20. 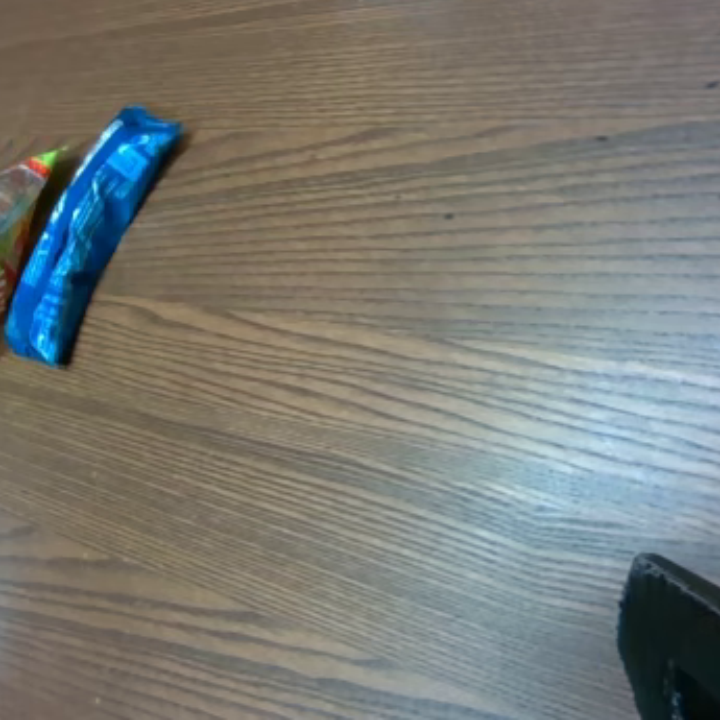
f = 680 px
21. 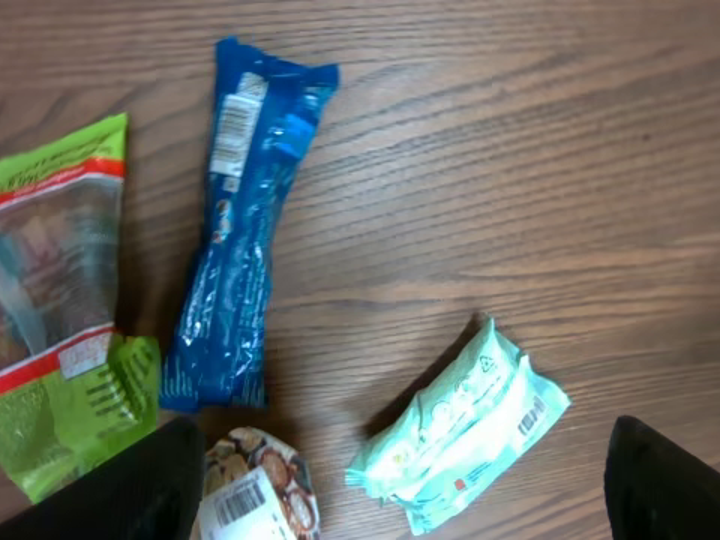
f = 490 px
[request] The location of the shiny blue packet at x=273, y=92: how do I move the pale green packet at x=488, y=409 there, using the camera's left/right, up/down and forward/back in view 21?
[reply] 10.9 centimeters left / 16.2 centimeters up / 4.5 centimeters back
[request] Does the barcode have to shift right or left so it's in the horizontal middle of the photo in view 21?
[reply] left
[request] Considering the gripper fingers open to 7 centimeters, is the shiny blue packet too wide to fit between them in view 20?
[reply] no
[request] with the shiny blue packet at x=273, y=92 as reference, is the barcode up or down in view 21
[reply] down
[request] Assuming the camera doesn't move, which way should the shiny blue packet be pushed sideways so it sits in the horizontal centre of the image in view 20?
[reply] right
